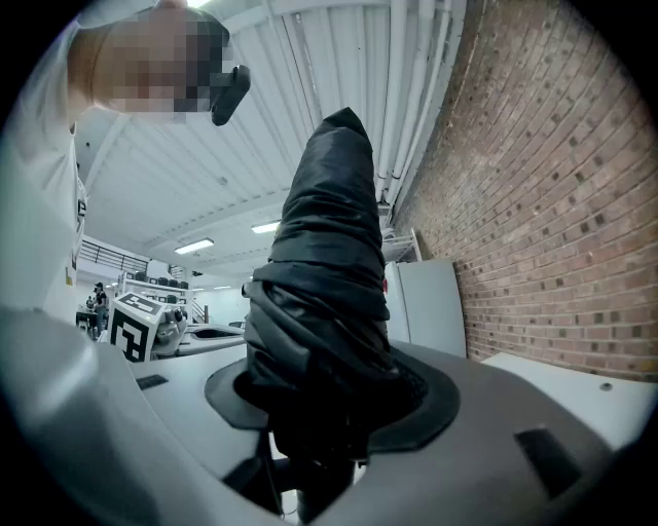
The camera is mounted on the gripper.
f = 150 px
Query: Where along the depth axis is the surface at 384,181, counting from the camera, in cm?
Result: 160.4 centimetres
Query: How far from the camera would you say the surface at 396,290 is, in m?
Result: 1.116 metres
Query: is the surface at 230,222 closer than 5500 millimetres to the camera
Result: yes
